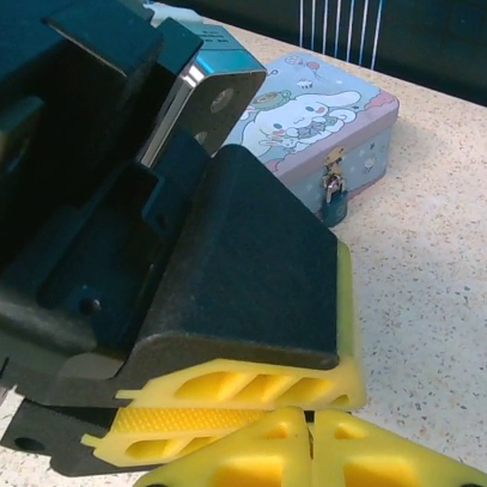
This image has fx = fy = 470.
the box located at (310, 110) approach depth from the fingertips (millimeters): 321
